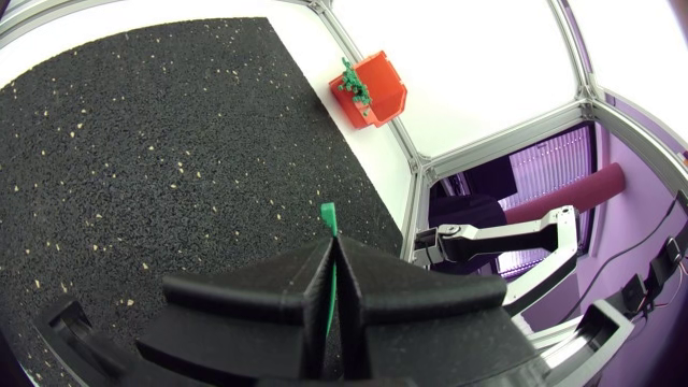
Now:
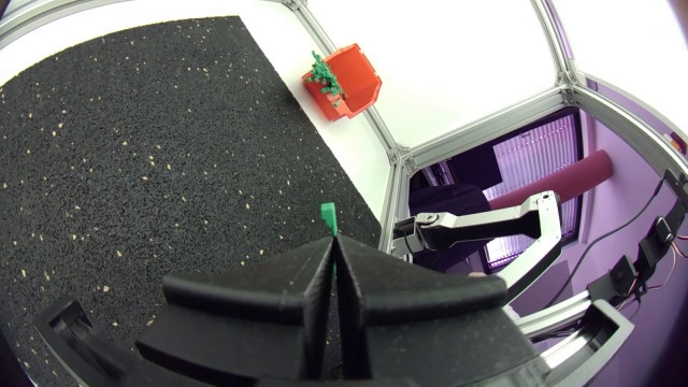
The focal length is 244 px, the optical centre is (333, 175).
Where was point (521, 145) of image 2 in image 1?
[537, 156]
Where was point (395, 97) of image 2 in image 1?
[419, 105]
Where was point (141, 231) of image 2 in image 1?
[169, 243]
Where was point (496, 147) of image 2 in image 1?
[511, 157]
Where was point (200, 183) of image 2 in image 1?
[231, 192]
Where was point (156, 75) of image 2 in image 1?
[184, 76]
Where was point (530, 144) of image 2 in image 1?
[545, 155]
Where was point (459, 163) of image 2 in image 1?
[475, 173]
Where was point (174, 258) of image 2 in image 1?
[204, 271]
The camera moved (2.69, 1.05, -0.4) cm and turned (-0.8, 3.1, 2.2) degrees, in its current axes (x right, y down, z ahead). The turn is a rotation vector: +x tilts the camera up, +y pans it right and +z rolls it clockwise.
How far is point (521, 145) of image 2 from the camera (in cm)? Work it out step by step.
In image 1: (537, 156)
Lens distortion: too large to triangulate
Depth by eye ≈ 219.6 cm
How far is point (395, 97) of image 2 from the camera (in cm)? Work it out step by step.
In image 1: (419, 105)
Lens distortion: small
Without the rotation = (419, 105) rotated by (0.8, -3.1, -2.2) degrees = (402, 100)
Shift in x = 402 − 395 = 7 px, too small to triangulate
Depth by eye ≈ 78.6 cm
